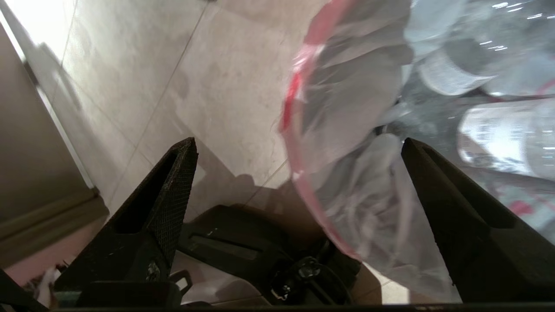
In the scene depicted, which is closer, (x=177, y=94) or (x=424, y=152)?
(x=424, y=152)

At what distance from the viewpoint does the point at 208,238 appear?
1.315ft

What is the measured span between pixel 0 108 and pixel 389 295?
1023mm

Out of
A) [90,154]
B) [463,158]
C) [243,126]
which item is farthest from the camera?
[90,154]

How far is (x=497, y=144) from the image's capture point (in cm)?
21.7

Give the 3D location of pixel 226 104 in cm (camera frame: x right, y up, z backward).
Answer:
(-10.3, 10.2, -55.2)

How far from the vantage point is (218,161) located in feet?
1.95

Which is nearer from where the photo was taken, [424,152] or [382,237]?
[424,152]

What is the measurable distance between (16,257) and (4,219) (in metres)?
0.09

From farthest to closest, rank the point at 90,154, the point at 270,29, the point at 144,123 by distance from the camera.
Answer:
the point at 90,154 > the point at 144,123 > the point at 270,29

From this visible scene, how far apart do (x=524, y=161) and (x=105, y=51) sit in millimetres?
770

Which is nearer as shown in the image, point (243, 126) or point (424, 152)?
point (424, 152)

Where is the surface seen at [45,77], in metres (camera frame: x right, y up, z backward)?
(-0.643, 0.216, -0.759)

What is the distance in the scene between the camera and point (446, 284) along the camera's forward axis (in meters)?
0.20

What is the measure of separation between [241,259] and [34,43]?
84.3cm

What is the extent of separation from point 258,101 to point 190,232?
26.1 cm

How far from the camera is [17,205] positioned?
25.66 inches

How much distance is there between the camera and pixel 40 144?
2.422 feet

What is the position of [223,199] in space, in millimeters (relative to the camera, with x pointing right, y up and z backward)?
(-120, -96, -616)

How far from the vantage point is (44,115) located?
0.78m

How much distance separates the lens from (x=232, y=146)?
1.877 feet

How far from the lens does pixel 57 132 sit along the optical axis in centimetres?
78.8

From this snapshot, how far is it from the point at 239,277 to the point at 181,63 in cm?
43.3
